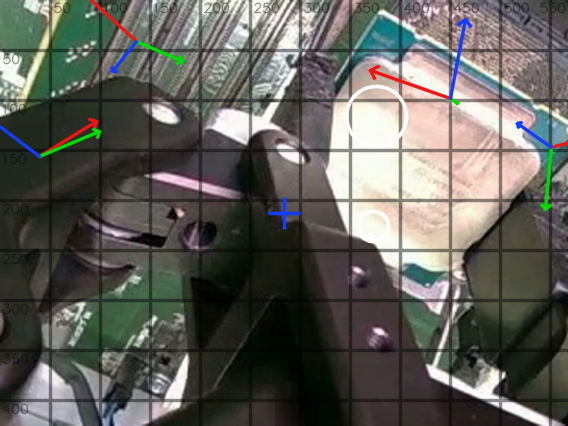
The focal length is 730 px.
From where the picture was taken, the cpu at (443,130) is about 0.137m away.
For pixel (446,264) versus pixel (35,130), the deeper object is pixel (446,264).
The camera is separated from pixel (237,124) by 0.121m.
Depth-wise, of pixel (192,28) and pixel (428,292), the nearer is pixel (192,28).
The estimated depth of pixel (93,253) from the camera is 0.102m.
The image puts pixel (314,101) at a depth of 0.131m.
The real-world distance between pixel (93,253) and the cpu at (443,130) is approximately 0.070m.
